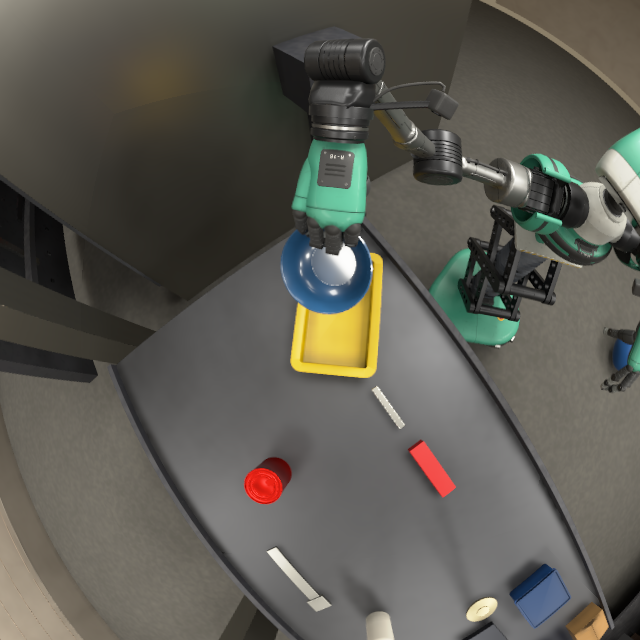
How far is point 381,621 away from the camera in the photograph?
0.556 meters

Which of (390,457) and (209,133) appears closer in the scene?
(390,457)

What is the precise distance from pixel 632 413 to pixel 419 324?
7.429ft

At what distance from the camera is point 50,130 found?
1.655 ft

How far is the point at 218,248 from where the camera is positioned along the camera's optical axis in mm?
1568

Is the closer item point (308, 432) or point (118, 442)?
point (308, 432)

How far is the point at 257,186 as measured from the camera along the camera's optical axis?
4.398ft

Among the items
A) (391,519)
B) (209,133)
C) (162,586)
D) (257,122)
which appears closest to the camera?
(391,519)

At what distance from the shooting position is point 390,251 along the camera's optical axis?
831 millimetres

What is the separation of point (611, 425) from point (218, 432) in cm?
246.4

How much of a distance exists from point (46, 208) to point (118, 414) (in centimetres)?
147.0

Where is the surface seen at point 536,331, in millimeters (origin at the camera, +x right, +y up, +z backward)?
(1359, -72, -1579)

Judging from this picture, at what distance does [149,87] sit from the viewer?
0.623m

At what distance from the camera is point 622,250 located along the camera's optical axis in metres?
0.529

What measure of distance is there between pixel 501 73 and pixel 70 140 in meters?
3.923

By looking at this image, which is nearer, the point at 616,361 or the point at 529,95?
the point at 616,361

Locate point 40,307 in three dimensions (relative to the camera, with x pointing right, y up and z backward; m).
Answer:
(-0.944, 0.042, -0.722)

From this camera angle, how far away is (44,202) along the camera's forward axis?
0.667 metres

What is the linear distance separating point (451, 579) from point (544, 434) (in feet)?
4.203

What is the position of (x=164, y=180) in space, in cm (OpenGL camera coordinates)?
(-59.5, 53.3, -97.7)

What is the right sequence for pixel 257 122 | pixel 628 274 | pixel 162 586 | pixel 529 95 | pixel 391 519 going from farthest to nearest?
pixel 529 95 > pixel 628 274 > pixel 162 586 > pixel 257 122 > pixel 391 519

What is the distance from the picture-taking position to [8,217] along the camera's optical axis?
1.173m

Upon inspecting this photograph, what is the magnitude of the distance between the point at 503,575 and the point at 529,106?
3.671 metres
